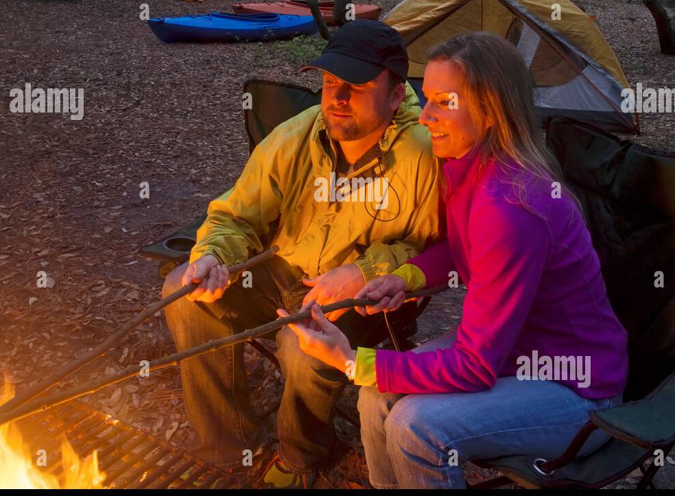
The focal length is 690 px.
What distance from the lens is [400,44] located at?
2377 mm

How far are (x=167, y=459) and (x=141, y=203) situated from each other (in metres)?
3.29

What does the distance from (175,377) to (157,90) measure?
20.0ft

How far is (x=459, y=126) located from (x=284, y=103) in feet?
4.97

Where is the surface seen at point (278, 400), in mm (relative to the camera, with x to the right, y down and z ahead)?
(-254, 656, 3015)

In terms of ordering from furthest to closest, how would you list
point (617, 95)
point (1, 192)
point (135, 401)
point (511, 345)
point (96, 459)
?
point (617, 95)
point (1, 192)
point (135, 401)
point (96, 459)
point (511, 345)

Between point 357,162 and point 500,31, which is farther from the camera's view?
point 500,31

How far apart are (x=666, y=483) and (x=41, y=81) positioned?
818 cm

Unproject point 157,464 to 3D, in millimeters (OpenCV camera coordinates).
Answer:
(-591, 709, 2322)

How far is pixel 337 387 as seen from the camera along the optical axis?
236cm

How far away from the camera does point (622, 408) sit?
1.73 m

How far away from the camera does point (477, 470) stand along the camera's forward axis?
9.23ft

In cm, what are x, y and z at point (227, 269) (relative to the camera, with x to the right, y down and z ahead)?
(-37, 7, 234)

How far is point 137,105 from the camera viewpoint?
26.0 feet

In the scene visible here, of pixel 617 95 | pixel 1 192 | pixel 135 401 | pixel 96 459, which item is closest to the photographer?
pixel 96 459

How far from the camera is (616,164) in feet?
8.42

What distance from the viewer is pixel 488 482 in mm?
2068

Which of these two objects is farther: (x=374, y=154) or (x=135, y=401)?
(x=135, y=401)

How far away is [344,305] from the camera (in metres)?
2.06

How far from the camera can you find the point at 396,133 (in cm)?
244

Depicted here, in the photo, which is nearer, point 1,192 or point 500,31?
point 1,192

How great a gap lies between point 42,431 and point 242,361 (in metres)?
0.71

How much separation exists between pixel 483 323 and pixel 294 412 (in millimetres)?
899
